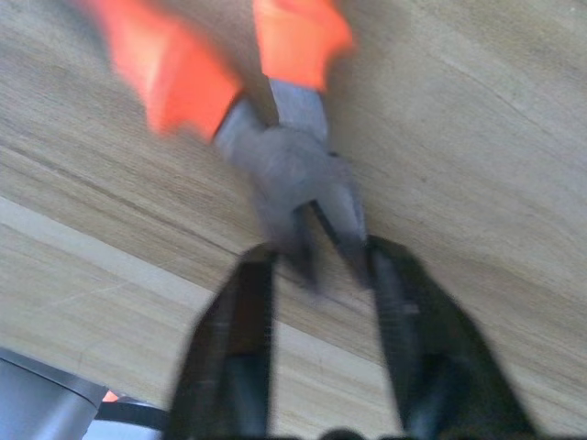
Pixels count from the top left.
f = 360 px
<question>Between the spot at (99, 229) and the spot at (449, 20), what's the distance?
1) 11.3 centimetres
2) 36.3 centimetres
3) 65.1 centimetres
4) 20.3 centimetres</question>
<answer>1)</answer>
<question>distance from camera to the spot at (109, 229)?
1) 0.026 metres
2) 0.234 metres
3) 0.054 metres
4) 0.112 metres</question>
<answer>4)</answer>
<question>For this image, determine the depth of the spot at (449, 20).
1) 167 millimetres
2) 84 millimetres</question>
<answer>2)</answer>
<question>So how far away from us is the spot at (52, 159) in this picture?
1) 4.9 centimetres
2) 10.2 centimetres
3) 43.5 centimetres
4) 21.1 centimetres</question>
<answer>2)</answer>
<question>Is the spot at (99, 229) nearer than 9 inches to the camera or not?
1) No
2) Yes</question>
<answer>2)</answer>
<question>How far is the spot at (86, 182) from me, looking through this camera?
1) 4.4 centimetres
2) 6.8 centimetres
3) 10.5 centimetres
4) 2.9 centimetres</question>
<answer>3)</answer>
